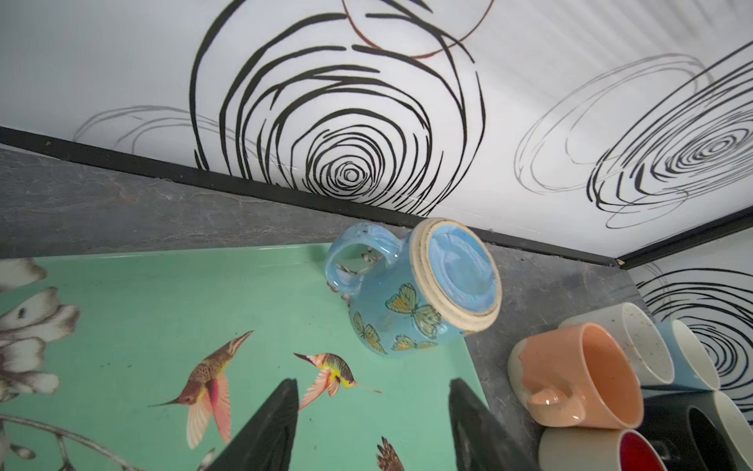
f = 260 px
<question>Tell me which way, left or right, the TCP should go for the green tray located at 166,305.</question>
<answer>left</answer>
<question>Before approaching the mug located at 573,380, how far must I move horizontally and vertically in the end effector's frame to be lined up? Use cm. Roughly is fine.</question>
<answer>19 right, then 13 down</answer>
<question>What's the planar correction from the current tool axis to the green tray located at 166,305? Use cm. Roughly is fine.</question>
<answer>15 left, then 4 down</answer>
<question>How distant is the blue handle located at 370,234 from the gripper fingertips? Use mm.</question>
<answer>111</answer>
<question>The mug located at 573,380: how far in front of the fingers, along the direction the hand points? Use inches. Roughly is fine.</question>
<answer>4</answer>
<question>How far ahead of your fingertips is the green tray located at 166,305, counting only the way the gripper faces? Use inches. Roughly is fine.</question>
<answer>4</answer>
